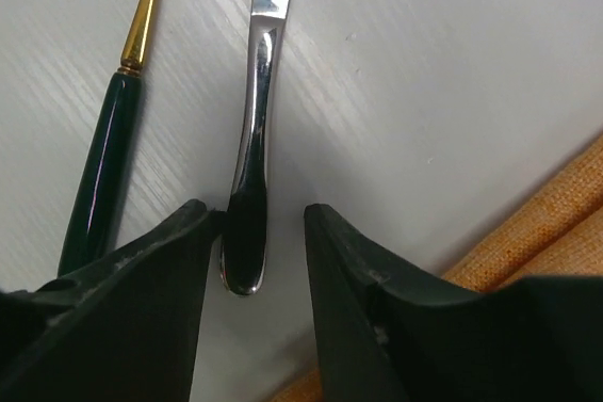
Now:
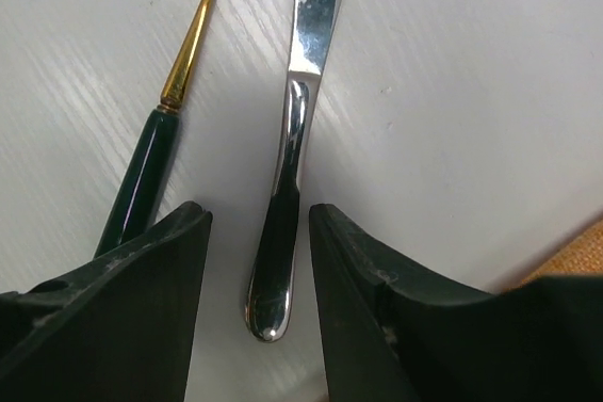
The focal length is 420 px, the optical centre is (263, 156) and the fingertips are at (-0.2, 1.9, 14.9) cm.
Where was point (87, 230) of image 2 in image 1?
[61, 203]
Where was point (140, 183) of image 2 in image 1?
[106, 150]
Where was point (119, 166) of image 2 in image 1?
[87, 135]
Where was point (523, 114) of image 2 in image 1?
[495, 51]
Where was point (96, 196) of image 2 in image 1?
[66, 167]
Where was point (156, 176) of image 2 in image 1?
[122, 142]
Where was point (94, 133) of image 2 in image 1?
[59, 104]
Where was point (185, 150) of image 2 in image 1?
[152, 115]
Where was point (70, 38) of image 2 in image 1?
[27, 9]
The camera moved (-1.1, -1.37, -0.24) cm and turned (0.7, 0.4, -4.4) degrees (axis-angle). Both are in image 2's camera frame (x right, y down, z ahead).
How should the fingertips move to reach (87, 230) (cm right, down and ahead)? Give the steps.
Match in image 1: (61, 203)
Lens distortion: small
Without the rotation = (61, 203) rotated by (-0.7, -0.4, 4.4) degrees = (54, 193)
Parallax in y = 193 - 230 = -37 px
Pixels from centre = 193 - 156 = 37 px
Depth = (focal length * move down - pixels from centre * move ahead) / parallax = (420 * (-1.37) - 37 * (-0.24)) / (-37) = (-575.4 - (-8.88)) / (-37) = -566.52 / (-37) = 15.3 cm
Right of the camera = (x - centre x) * depth / focal length = (87 - 263) * 15.3 / 420 = -6.4 cm
Down from the camera = (y - centre y) * depth / focal length = (230 - 156) * 15.3 / 420 = 2.7 cm
From the fingertips = (right, down, depth) - fingertips = (-6.4, 2.7, 15.3) - (-0.2, 1.9, 14.9) = (-6.2, 0.8, 0.4) cm
Between the fingers? no
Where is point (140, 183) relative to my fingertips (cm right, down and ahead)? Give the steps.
Match in image 1: (106, 150)
Lens distortion: small
Without the rotation = (106, 150) rotated by (-0.7, -0.4, 4.4) degrees = (103, 143)
Parallax in y = 143 - 183 = -40 px
Pixels from centre = 143 - 156 = -13 px
Depth = (focal length * move down - pixels from centre * move ahead) / parallax = (420 * (-1.37) - (-13) * (-0.24)) / (-40) = (-575.4 - 3.12) / (-40) = -578.52 / (-40) = 14.5 cm
Right of the camera = (x - centre x) * depth / focal length = (140 - 263) * 14.5 / 420 = -4.2 cm
Down from the camera = (y - centre y) * depth / focal length = (183 - 156) * 14.5 / 420 = 0.9 cm
From the fingertips = (right, down, depth) - fingertips = (-4.2, 0.9, 14.5) - (-0.2, 1.9, 14.9) = (-4.0, -1.0, -0.4) cm
Between the fingers? maybe
